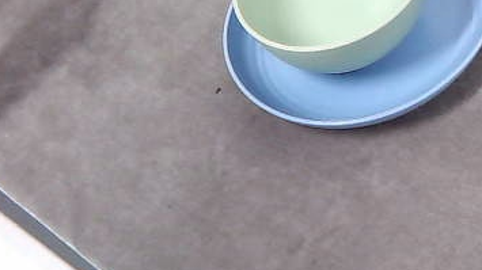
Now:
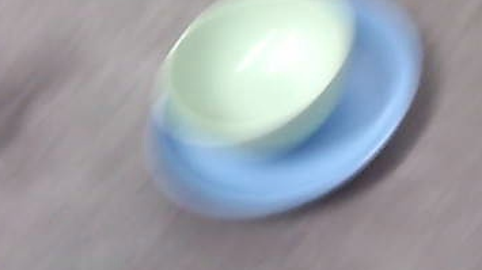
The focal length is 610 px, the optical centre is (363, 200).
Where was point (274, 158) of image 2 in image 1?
[348, 75]
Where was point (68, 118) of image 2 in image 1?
[139, 22]
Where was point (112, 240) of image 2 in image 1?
[182, 145]
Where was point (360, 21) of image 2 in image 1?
out of view
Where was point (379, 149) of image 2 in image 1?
[457, 74]
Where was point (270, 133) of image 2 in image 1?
[351, 47]
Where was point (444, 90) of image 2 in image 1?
out of view
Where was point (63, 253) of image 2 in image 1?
[134, 154]
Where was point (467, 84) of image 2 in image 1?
out of view
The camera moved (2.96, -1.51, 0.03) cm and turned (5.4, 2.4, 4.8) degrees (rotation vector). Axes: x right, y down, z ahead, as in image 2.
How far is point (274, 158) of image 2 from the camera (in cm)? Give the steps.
Match in image 1: (348, 75)
Lens distortion: small
With the camera's turn undone = (348, 75) rotated by (-5.4, -2.4, -4.8) degrees = (315, 136)
Shift in x = 315 - 274 = 41 px
Pixels from centre = 315 - 363 = -48 px
Depth = (focal length * move right - pixels from centre * move ahead) / shift = (610 * 2.96 - (-48) * 0.03) / 41 = (1805.6 - (-1.44)) / 41 = 1807.04 / 41 = 44.1 cm
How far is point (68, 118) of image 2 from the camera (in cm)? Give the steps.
Match in image 1: (139, 22)
Lens distortion: small
With the camera's turn undone = (139, 22) rotated by (-5.4, -2.4, -4.8) degrees = (103, 101)
Shift in x = 103 - 68 = 35 px
Pixels from centre = 103 - 363 = -260 px
Depth = (focal length * move right - pixels from centre * move ahead) / shift = (610 * 2.96 - (-260) * 0.03) / 35 = (1805.6 - (-7.8)) / 35 = 1813.4 / 35 = 51.8 cm
